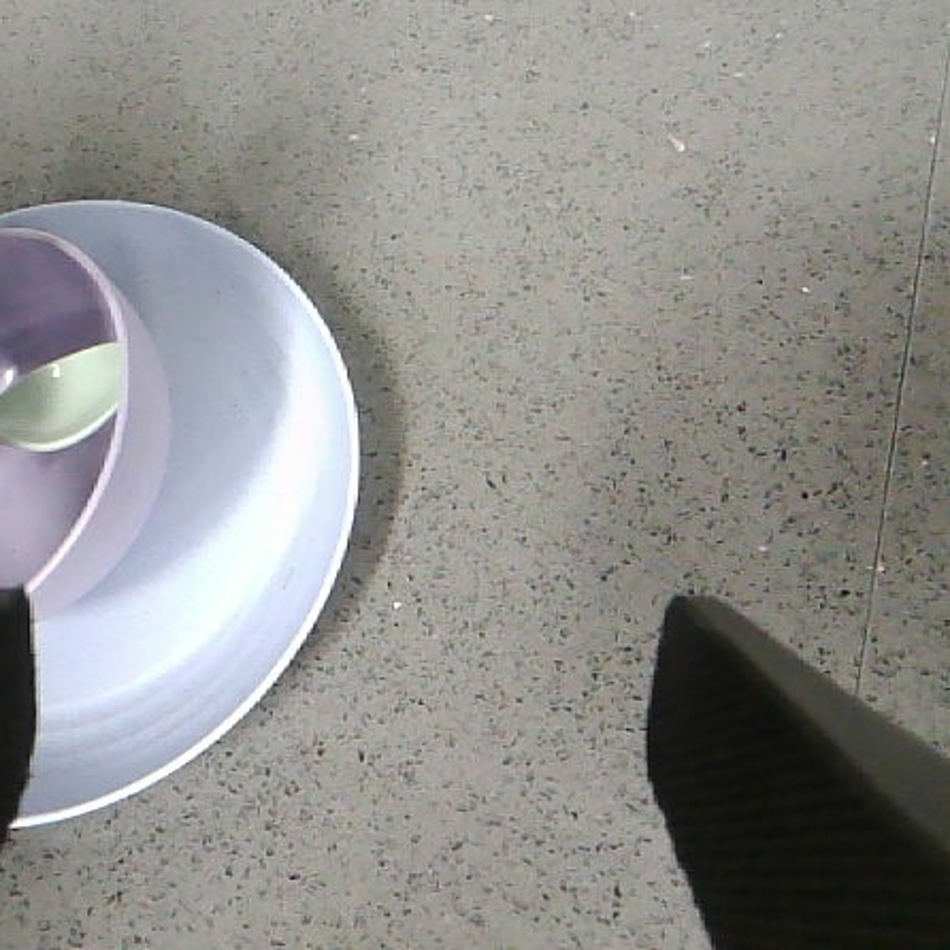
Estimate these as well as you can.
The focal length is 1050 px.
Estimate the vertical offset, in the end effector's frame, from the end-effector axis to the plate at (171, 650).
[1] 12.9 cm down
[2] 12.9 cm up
[1] 12.9 cm down
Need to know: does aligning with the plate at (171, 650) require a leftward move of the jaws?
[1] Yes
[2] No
[1] Yes
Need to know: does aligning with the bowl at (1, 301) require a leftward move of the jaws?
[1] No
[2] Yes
[2] Yes
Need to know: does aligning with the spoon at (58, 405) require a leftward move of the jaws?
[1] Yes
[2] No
[1] Yes
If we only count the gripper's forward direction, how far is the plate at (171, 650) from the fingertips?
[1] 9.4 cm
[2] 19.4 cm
[2] 19.4 cm
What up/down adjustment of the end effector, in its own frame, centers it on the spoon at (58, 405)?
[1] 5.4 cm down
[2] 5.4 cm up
[1] 5.4 cm down
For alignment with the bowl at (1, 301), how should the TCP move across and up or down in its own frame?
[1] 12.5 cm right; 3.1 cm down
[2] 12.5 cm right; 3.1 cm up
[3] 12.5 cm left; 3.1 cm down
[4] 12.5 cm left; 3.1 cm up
[3] 12.5 cm left; 3.1 cm down
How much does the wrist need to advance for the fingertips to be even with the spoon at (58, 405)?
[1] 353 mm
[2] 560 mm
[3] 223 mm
[3] 223 mm
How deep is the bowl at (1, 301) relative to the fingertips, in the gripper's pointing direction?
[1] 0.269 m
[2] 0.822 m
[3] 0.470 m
[1] 0.269 m
